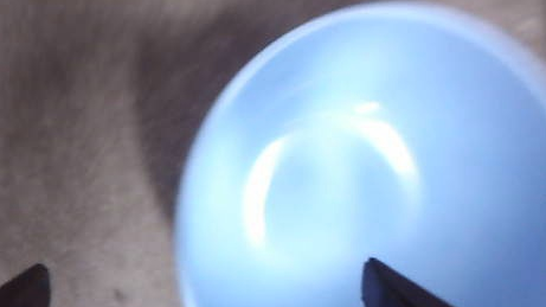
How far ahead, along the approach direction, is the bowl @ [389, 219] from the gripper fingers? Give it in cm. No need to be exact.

~8 centimeters

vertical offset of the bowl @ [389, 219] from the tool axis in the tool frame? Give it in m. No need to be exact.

down by 0.03 meters

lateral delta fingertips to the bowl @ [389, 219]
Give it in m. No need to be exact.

right by 0.07 meters

